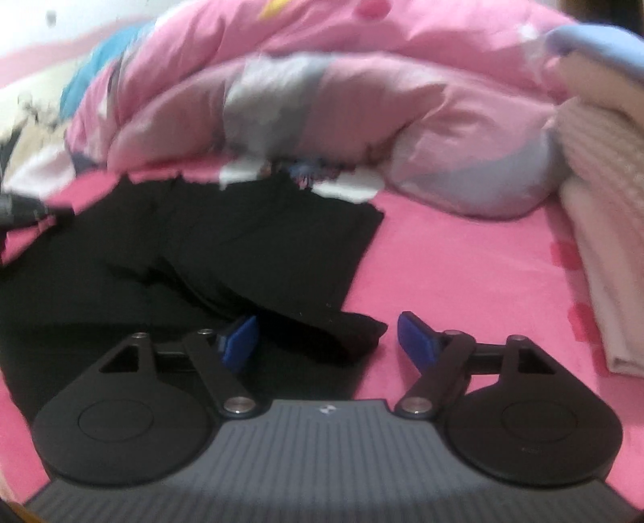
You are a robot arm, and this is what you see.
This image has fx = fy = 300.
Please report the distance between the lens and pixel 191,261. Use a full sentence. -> Along the camera's viewing axis, pixel 191,261 is 19 centimetres out.
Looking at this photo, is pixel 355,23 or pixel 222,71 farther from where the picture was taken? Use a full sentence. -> Of the pair pixel 355,23 and pixel 222,71, the one farther out is pixel 222,71.
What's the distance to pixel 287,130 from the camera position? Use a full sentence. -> Seen from the camera, pixel 287,130 lies at a depth of 35 centimetres.
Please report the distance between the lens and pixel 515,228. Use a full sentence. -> Pixel 515,228 sits 26 centimetres from the camera.
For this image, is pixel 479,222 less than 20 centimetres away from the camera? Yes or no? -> No
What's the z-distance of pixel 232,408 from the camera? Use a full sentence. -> Pixel 232,408 has a depth from the camera of 5 centimetres.
